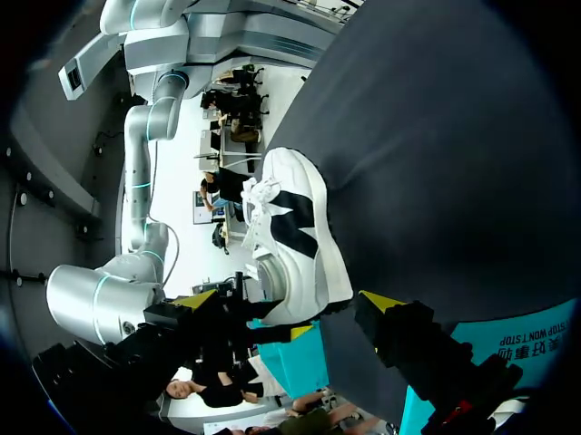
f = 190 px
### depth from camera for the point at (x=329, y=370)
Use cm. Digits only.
45.7

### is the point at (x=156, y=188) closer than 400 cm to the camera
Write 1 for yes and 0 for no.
1

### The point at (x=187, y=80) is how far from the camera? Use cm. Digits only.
51.4

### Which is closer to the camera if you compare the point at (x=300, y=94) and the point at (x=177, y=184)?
point at (x=300, y=94)

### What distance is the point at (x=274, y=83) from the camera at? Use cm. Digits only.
261.1

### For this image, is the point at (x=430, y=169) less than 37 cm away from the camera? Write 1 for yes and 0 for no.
1

